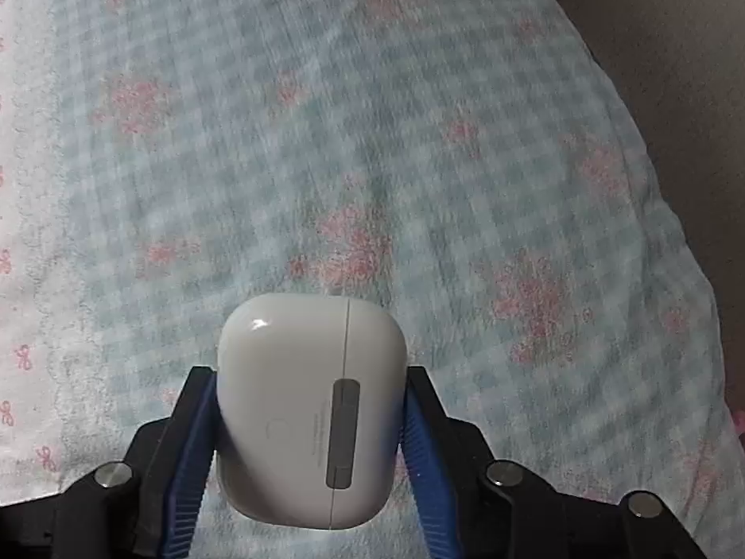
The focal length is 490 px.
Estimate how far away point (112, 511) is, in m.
0.069
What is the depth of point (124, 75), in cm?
28.5
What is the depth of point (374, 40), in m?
0.269
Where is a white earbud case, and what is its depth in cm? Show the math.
Location: (309, 368)
Endpoints: (220, 407), (401, 416)
Size in the image = √((401 - 220)² + (416 - 407)²) = 181 px
Physical size ≈ 4.0 cm
Depth = focal length × physical size / size in the image = 490 × 4.0 / 181 = 10.8 cm
